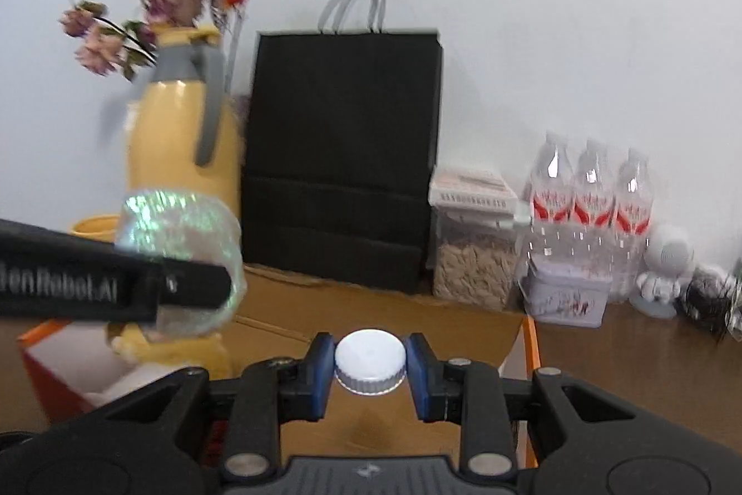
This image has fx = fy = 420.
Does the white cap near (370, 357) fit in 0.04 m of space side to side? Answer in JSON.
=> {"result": true}
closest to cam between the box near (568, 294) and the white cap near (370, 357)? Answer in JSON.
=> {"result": "white cap"}
